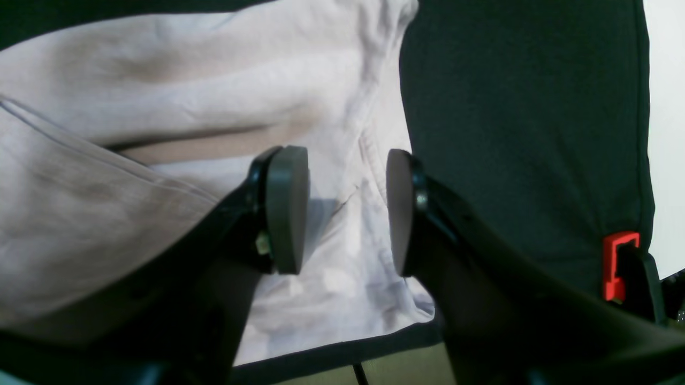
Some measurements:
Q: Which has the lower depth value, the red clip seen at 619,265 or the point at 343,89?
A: the point at 343,89
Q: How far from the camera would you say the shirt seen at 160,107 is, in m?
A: 0.133 m
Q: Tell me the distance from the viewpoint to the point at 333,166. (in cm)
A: 17.2 cm
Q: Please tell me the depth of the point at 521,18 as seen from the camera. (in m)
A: 0.189 m
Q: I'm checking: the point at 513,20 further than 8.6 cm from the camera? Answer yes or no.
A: yes
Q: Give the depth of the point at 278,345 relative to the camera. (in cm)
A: 18.1 cm
